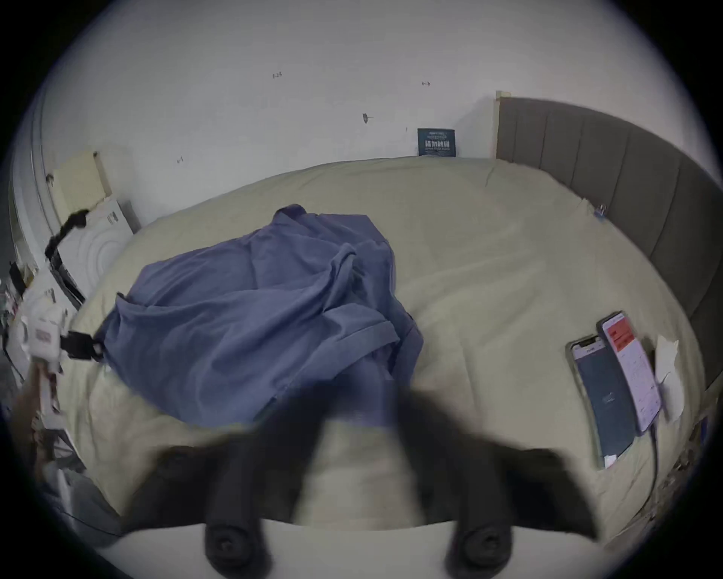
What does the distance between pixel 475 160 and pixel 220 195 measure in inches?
44.11

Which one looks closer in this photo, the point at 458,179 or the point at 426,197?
the point at 426,197

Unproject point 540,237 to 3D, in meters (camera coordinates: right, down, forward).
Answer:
(0.289, -0.085, 0.259)

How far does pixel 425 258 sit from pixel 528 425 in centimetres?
21.8

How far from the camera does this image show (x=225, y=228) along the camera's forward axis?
0.441 m

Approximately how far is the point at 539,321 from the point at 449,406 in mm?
138

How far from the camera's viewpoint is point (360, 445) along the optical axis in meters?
0.123

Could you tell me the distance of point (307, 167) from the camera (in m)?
0.843

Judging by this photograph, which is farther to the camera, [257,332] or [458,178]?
[458,178]

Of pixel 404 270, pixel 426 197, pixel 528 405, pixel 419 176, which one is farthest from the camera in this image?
pixel 419 176

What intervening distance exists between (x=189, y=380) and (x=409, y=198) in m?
0.450

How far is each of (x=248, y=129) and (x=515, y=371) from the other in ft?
3.779

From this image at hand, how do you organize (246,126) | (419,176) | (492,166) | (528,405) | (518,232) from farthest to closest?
(246,126) > (492,166) > (419,176) > (518,232) > (528,405)

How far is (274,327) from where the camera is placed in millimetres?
166

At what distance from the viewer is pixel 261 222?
1.384ft

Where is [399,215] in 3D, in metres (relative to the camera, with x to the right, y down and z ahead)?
(0.065, -0.128, 0.352)

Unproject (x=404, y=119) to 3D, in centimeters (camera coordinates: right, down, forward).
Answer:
(18.4, -72.1, 71.0)

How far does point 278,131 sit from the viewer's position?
0.719 meters

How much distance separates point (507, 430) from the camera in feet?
0.392

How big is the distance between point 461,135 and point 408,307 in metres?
0.971

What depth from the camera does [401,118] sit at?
707 millimetres

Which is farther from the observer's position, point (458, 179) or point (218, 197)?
point (218, 197)

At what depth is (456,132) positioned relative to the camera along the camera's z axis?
727mm
